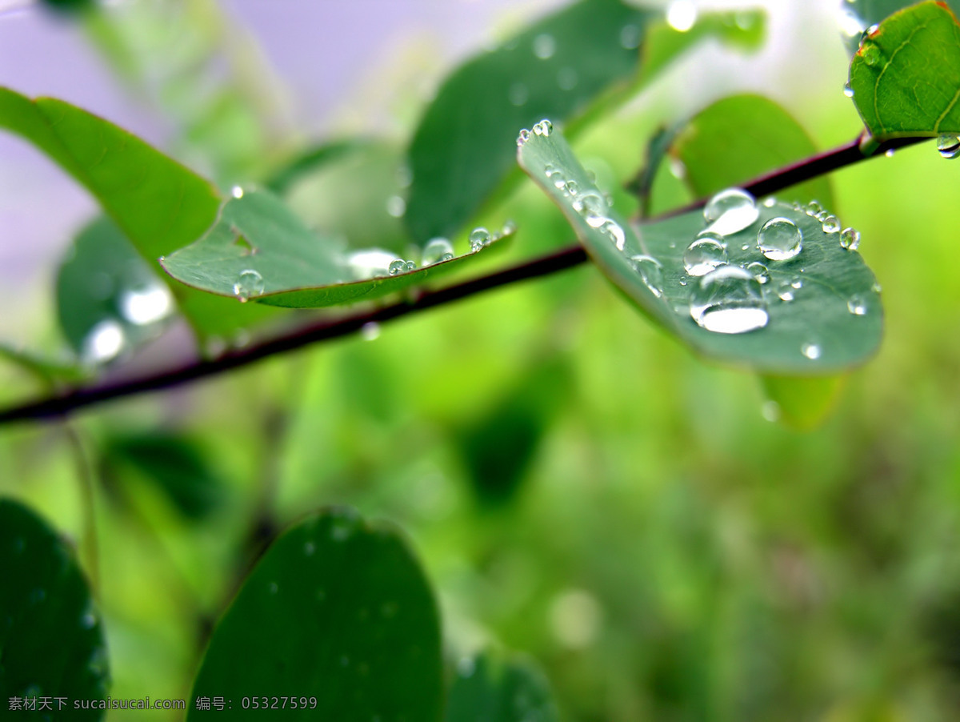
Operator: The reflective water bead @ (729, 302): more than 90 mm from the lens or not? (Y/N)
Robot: N
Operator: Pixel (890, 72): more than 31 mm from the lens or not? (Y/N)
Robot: Y
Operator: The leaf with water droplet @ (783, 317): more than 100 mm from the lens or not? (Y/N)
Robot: N
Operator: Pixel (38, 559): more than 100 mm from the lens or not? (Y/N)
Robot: N
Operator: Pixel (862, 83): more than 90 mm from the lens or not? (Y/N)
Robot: N
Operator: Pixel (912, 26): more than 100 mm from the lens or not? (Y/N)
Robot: N
